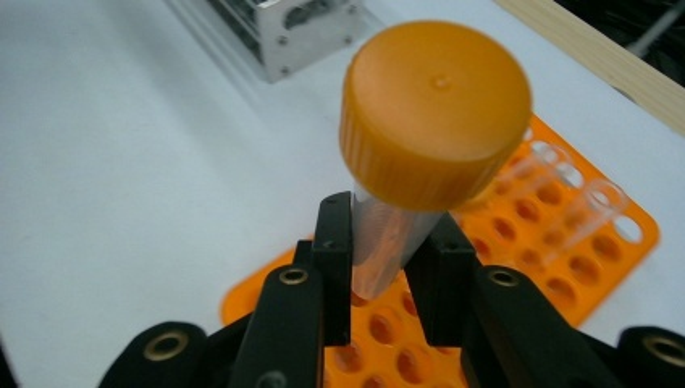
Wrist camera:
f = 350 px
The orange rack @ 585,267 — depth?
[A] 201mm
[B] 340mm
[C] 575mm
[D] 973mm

A

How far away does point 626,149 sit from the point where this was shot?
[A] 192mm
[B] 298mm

B

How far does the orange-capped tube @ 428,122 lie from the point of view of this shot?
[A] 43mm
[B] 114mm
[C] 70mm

A

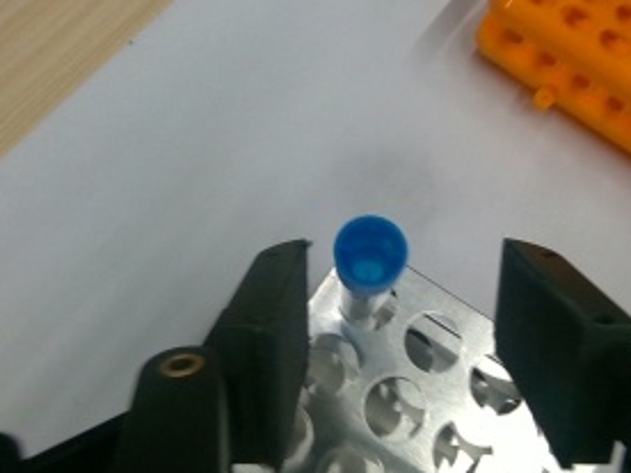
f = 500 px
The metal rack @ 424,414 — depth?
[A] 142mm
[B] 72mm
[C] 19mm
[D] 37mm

A

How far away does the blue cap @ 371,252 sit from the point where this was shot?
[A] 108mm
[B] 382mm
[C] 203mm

A

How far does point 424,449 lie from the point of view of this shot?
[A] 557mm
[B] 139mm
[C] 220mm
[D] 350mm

B

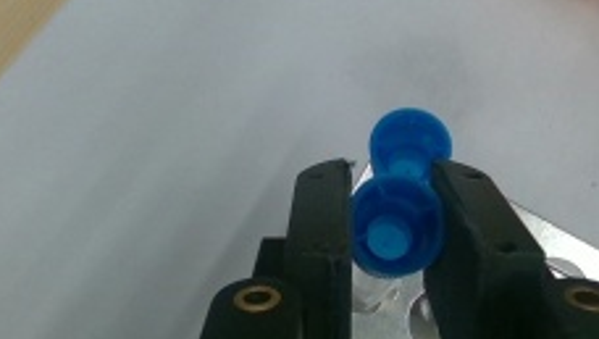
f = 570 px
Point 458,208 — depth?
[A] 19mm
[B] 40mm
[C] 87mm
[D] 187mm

C

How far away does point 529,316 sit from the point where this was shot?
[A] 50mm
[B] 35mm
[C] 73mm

C

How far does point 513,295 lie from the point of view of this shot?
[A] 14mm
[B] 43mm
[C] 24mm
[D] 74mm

D

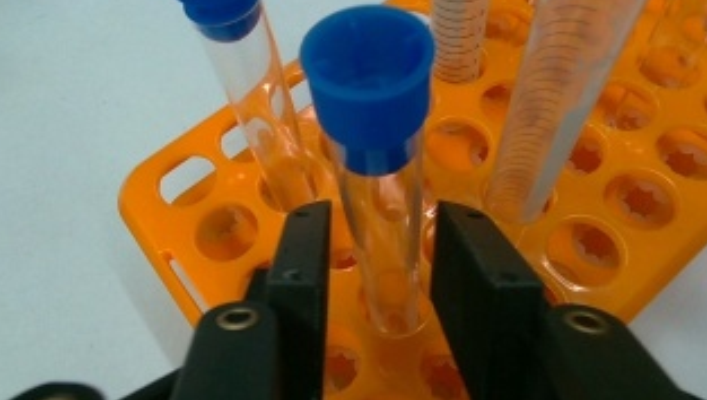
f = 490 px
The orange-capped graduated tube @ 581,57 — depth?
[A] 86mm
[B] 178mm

A

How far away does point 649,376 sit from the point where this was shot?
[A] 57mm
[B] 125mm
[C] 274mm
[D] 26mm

A

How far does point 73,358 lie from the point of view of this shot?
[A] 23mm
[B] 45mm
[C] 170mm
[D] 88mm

C

